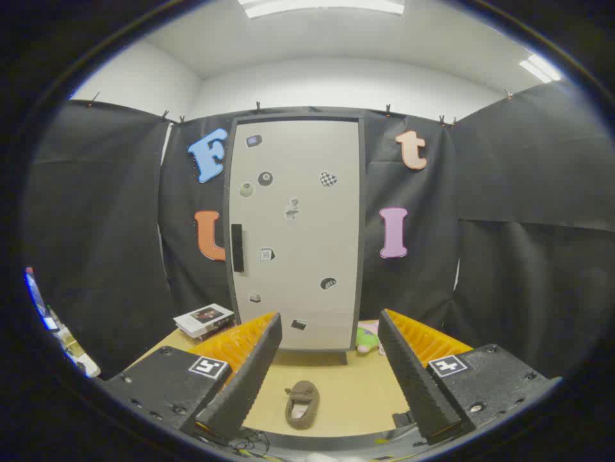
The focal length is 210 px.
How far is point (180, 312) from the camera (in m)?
1.069
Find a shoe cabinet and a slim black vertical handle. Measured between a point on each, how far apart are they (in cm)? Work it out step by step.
Shoe cabinet: pixel (295, 234), depth ≈ 53.4 cm
Slim black vertical handle: pixel (237, 248), depth ≈ 52.6 cm
Offset across the image ≈ 16.7 cm
Depth offset = 53.4 - 52.6 = 0.8 cm
Total distance = sqrt(offset across the image^2 + depth offset^2) = sqrt(16.7^2 + 0.8^2) = 16.7 cm
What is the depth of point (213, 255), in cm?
106.1
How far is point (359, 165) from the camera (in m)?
0.510
